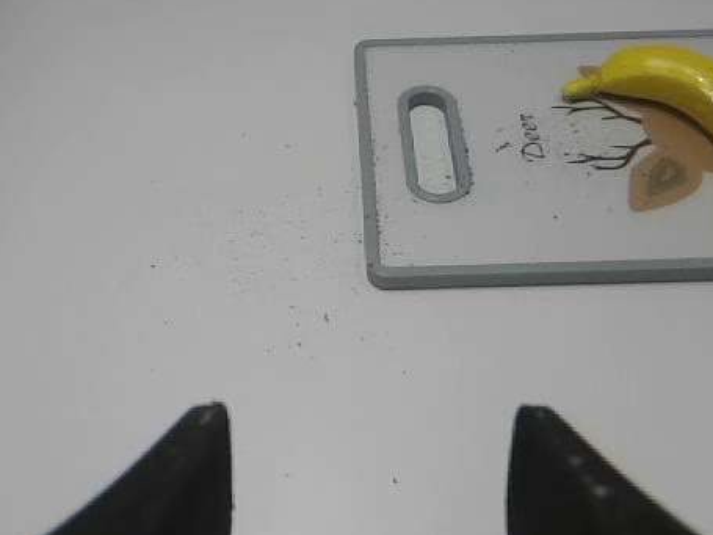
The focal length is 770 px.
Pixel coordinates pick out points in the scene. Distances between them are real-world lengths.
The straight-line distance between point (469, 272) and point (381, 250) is 5.2 cm.
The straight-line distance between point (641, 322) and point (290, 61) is 30.7 cm.
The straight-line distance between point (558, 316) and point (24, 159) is 34.6 cm.
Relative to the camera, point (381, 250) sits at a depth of 44.2 cm.
